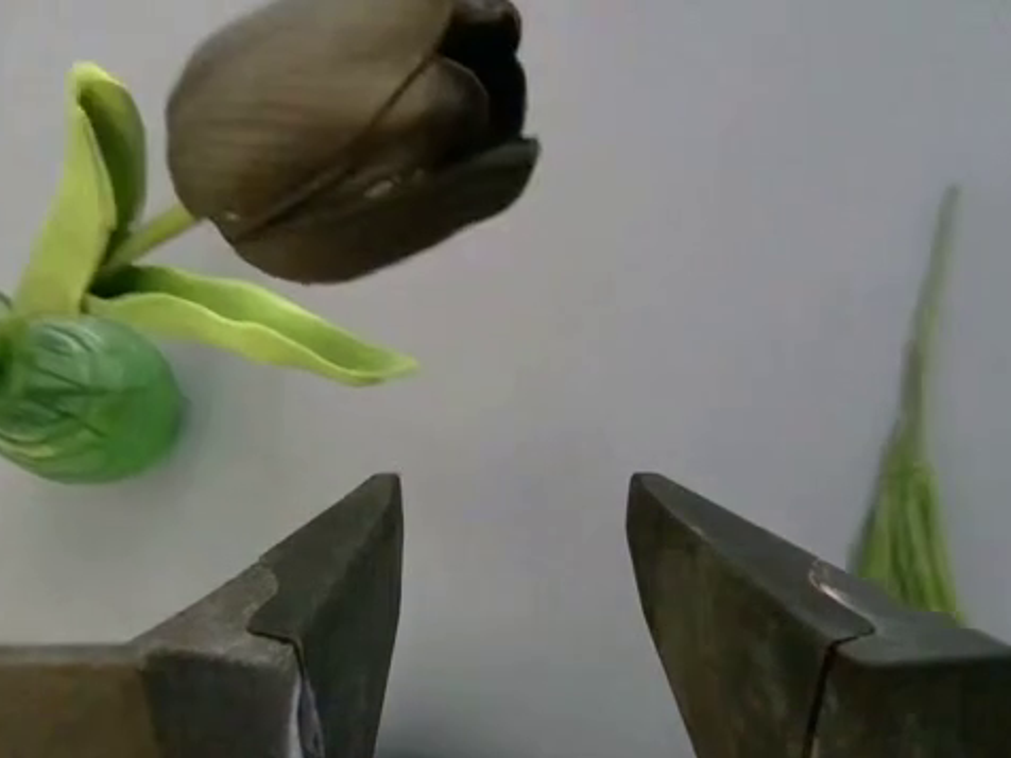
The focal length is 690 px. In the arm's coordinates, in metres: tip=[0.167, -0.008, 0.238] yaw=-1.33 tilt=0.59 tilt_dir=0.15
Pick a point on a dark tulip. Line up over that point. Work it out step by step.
Dark tulip: at (349, 147)
Going straight down, the gripper lands at: (446, 539)
Offset right in the picture ≈ -0.024 m
Offset up in the picture ≈ 0.035 m
Picture right, in the arm's axes = (cos(yaw), sin(yaw)) = (cos(-1.33), sin(-1.33)) = (0.238, -0.971)
Picture up, in the arm's axes = (-sin(yaw), cos(yaw)) = (0.971, 0.238)
Move = offset right · picture right + offset up · picture up = -0.024 · (0.238, -0.971) + 0.035 · (0.971, 0.238) = (0.028, 0.032) m
Goal = tip + move = (0.167, -0.008) + (0.028, 0.032) = (0.195, 0.024) m
Length of the move = √(0.028² + 0.032²) = 0.043 m
Already lined up (within 0.02 m)? 0.043 ≥ 0.02, so no
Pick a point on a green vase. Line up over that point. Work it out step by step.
Green vase: at (75, 417)
Going straight down, the gripper lands at: (446, 539)
Offset right in the picture ≈ -0.150 m
Offset up in the picture ≈ 0.045 m
Picture right, in the arm's axes = (cos(yaw), sin(yaw)) = (cos(-1.33), sin(-1.33)) = (0.238, -0.971)
Picture up, in the arm's axes = (-sin(yaw), cos(yaw)) = (0.971, 0.238)
Move = offset right · picture right + offset up · picture up = -0.150 · (0.238, -0.971) + 0.045 · (0.971, 0.238) = (0.008, 0.156) m
Goal = tip + move = (0.167, -0.008) + (0.008, 0.156) = (0.175, 0.148) m
Length of the move = √(0.008² + 0.156²) = 0.156 m
Already lined up (within 0.02 m)? 0.156 ≥ 0.02, so no
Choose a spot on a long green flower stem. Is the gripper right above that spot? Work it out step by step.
Long green flower stem: at (901, 550)
Going straight down, the gripper lands at: (446, 539)
Offset right in the picture ≈ 0.223 m
Offset up in the picture ≈ -0.006 m
Picture right, in the arm's axes = (cos(yaw), sin(yaw)) = (cos(-1.33), sin(-1.33)) = (0.238, -0.971)
Picture up, in the arm's axes = (-sin(yaw), cos(yaw)) = (0.971, 0.238)
Move = offset right · picture right + offset up · picture up = 0.223 · (0.238, -0.971) + (-0.006) · (0.971, 0.238) = (0.047, -0.218) m
Goal = tip + move = (0.167, -0.008) + (0.047, -0.218) = (0.214, -0.226) m
Length of the move = √(0.047² + (-0.218)²) = 0.223 m
Lined up (within 0.02 m)? 0.223 ≥ 0.02, so no
